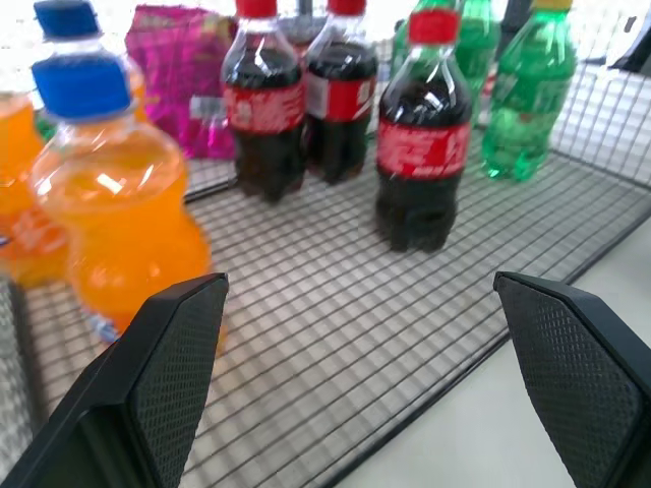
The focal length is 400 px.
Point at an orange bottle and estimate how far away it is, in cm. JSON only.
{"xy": [109, 178], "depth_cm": 14.8}
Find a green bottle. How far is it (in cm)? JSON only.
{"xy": [536, 66], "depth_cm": 32.2}
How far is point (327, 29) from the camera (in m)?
0.31
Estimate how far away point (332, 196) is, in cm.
36.6
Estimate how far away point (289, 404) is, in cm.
21.3
